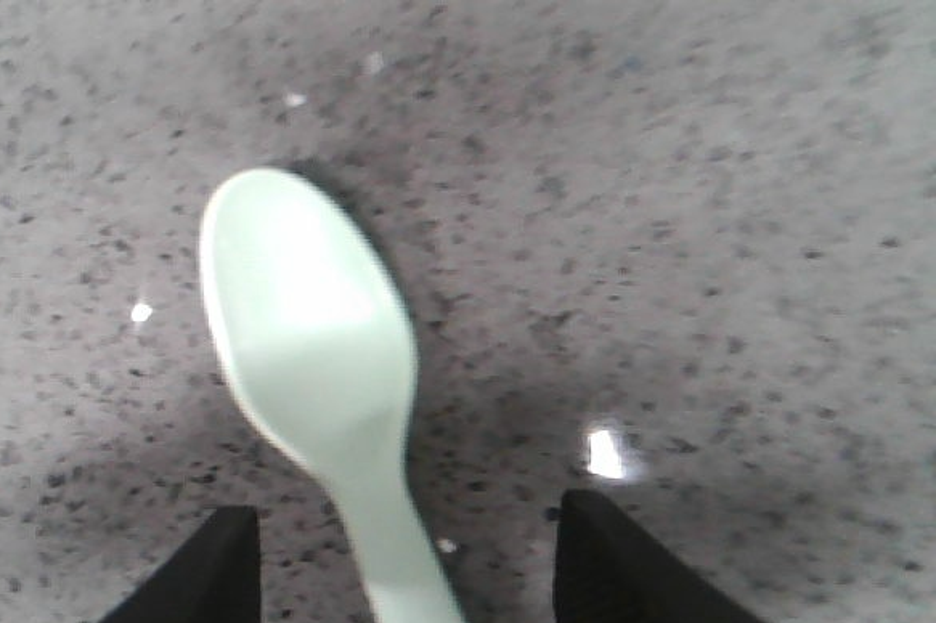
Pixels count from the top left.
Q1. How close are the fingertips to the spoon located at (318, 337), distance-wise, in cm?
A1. Looks like 4 centimeters.

